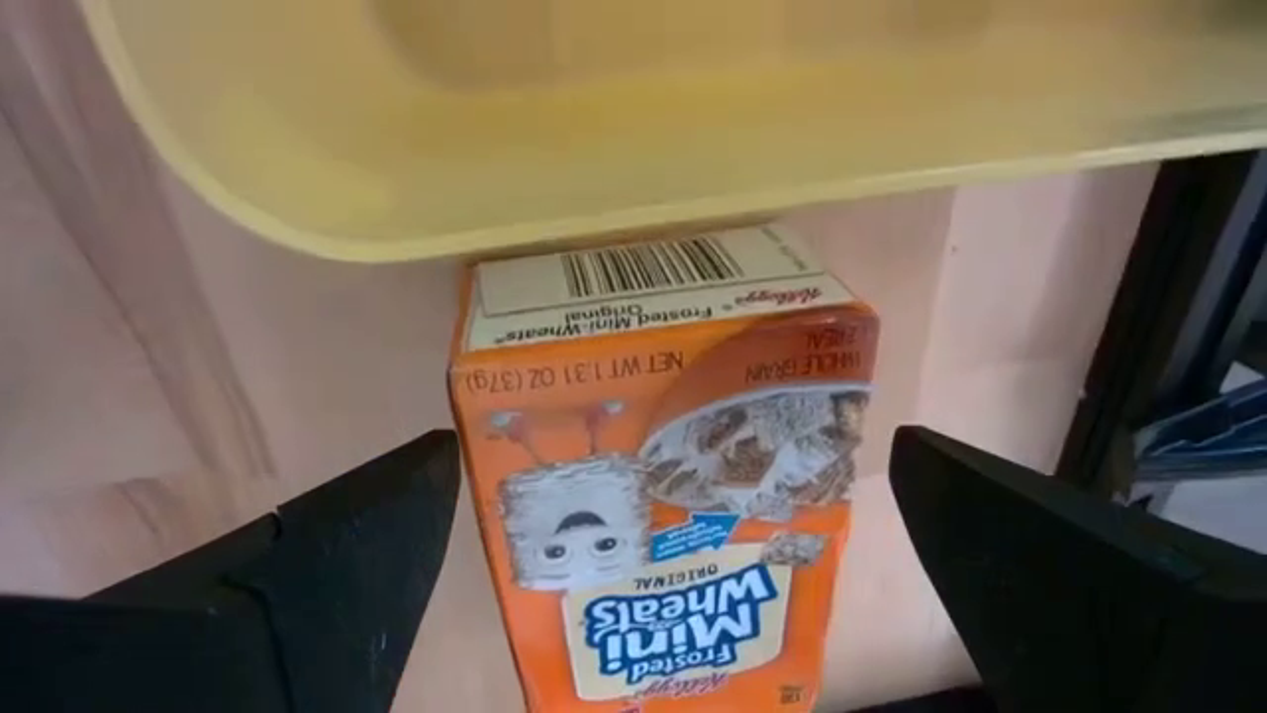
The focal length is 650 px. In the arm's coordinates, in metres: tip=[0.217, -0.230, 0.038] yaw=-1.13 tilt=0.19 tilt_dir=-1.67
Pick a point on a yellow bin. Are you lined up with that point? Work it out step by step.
Yellow bin: at (592, 119)
Where the gripper would land: (681, 440)
Offset right in the image: about -0.011 m
Offset up in the image: about 0.050 m
Image right, in the arm's axes = (cos(yaw), sin(yaw)) = (cos(-1.13), sin(-1.13)) = (0.427, -0.904)
Image up, in the arm's axes = (-sin(yaw), cos(yaw)) = (0.904, 0.427)
Move = offset right * image right + offset up * image up = -0.011 * (0.427, -0.904) + 0.050 * (0.904, 0.427) = (0.041, 0.031) m
Goal = tip + move = (0.217, -0.230) + (0.041, 0.031) = (0.258, -0.199) m
Distance to move = sqrt(0.041^2 + 0.031^2) = 0.051 m
Lined up (within 0.02 m)? 0.051 >= 0.02, so no
